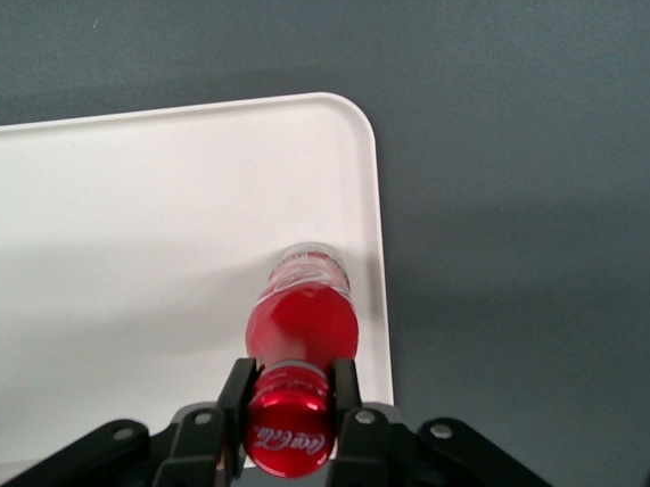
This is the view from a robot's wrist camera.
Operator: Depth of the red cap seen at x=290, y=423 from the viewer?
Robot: 12.8 cm
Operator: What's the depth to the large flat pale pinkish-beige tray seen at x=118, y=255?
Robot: 30.2 cm
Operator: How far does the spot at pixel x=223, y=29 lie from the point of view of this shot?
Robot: 27.1 cm
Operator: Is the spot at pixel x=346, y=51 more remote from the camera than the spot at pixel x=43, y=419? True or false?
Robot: False
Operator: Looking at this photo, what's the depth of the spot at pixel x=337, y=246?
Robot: 30.8 cm
